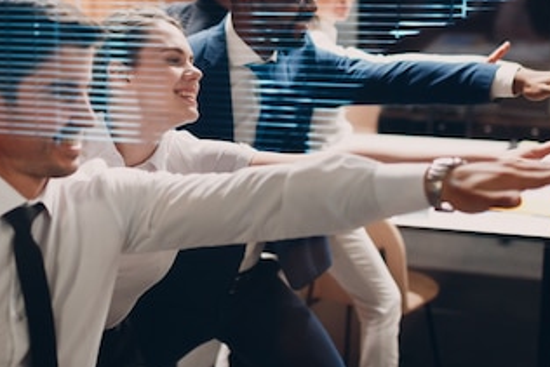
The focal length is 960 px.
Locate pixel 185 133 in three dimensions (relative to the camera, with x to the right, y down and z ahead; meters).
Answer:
(-0.17, -0.10, 1.83)

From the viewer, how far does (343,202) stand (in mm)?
1192

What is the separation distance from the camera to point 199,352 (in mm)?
3467

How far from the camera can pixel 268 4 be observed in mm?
1772

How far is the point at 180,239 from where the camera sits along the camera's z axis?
4.36 ft

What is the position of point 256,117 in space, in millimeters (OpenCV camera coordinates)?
(-35, -125, 1821)

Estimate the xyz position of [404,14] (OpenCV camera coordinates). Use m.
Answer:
(0.23, -0.30, 1.71)

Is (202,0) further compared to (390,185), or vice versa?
(202,0)

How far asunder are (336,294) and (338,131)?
0.81 meters

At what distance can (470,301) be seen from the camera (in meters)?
4.26

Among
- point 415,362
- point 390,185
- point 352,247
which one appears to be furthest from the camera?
point 415,362

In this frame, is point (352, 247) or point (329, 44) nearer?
point (329, 44)

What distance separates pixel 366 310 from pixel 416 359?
0.91 metres

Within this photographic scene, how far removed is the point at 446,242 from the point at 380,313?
2704 millimetres

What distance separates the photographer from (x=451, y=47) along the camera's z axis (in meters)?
5.68

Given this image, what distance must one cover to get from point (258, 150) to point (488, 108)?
4143 mm

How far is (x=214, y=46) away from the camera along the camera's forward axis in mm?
1844

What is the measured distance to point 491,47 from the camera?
581cm

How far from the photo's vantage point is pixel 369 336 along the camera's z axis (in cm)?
268

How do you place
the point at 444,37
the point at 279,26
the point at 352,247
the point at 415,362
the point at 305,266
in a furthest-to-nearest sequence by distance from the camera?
the point at 444,37, the point at 415,362, the point at 352,247, the point at 305,266, the point at 279,26

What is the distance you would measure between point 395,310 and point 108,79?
1.35 metres

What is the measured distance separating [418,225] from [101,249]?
1.63m

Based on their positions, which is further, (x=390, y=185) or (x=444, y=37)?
(x=444, y=37)
